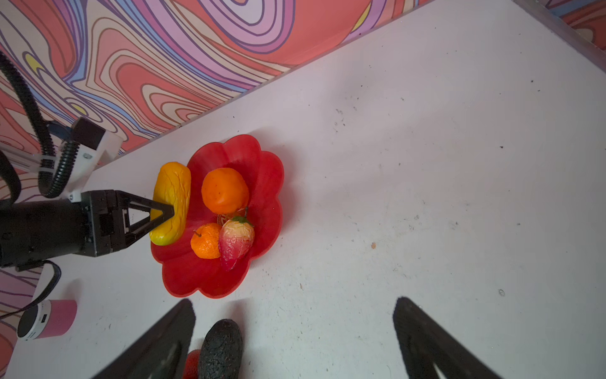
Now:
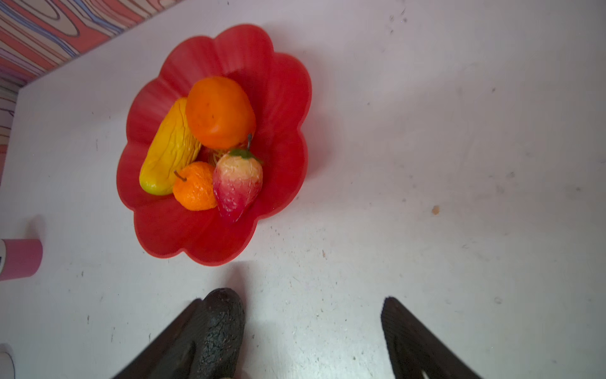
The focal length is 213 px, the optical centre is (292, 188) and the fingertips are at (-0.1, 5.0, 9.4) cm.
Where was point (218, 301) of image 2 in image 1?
[222, 327]
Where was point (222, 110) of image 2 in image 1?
[226, 188]
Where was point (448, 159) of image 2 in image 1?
[377, 210]
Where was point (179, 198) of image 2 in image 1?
[194, 249]
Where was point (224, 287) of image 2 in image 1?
[227, 318]
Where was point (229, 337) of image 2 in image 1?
[229, 356]
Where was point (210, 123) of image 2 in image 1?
[217, 197]
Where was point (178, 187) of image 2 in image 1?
[194, 240]
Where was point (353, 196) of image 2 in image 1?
[319, 241]
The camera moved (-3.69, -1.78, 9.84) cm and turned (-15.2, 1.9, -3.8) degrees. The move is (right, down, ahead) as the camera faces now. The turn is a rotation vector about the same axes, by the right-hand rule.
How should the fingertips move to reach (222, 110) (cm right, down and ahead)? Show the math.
In image 1: (226, 188)
Lens distortion: small, but non-square pixels can throw off triangulation
Depth ≈ 22.4 cm
Right of the camera ≈ -7.3 cm
Down from the camera ≈ -7.7 cm
Offset = (right, down, depth) - fingertips = (-7.3, -7.7, 22.4) - (-0.1, 5.0, 9.4) = (-7.2, -12.7, 13.0) cm
Between the fingers? no
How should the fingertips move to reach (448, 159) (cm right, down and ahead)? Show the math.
In image 1: (377, 210)
Lens distortion: small
With the camera's turn undone = (377, 210) rotated by (15.2, -1.9, 3.8) degrees = (369, 159)
Shift in x = 369 - 448 = -79 px
Pixels from centre = 369 - 292 = 77 px
Depth = (focal length * move right - pixels from centre * move ahead) / shift = (213 * (-3.69) - 77 * 9.84) / (-79) = (-785.97 - 757.68) / (-79) = -1543.65 / (-79) = 19.5 cm
Right of the camera ≈ 14.4 cm
Down from the camera ≈ -2.5 cm
Offset = (right, down, depth) - fingertips = (14.4, -2.5, 19.5) - (-0.1, 5.0, 9.4) = (14.5, -7.5, 10.1) cm
Between the fingers? no
